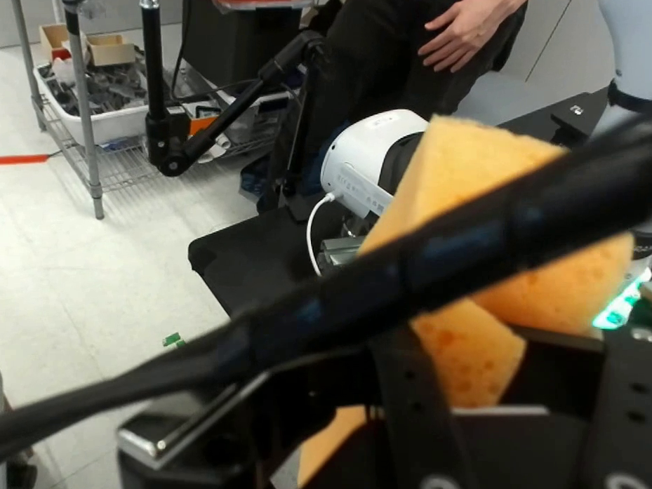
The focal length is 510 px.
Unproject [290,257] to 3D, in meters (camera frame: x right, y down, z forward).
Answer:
(-0.045, 0.016, 0.645)

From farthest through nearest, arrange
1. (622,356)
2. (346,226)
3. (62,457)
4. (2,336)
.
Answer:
(2,336), (62,457), (346,226), (622,356)

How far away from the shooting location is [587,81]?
211.5 centimetres

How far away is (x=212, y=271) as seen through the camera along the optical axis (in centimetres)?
60.7

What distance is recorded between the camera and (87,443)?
1.169 meters

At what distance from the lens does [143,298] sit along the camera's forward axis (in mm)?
1449

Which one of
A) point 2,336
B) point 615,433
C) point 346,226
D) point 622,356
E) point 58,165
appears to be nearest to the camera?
point 615,433

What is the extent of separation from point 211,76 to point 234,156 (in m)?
0.373

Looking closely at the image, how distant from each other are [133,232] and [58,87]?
0.522m

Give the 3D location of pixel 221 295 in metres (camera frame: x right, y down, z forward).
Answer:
(-0.120, 0.059, 0.590)

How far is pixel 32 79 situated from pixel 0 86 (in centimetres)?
37.0

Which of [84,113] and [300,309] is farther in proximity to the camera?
[84,113]

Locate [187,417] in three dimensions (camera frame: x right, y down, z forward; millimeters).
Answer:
(-25, 31, 92)

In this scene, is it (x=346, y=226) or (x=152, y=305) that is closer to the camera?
(x=346, y=226)

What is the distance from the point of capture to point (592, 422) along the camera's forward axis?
85 millimetres

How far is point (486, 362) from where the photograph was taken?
0.114 metres

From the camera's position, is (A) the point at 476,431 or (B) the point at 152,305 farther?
(B) the point at 152,305

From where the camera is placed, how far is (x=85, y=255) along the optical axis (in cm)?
150.8

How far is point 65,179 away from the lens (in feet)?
5.561

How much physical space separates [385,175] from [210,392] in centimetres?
45.6

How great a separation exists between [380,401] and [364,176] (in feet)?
1.519

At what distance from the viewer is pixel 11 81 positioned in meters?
1.990
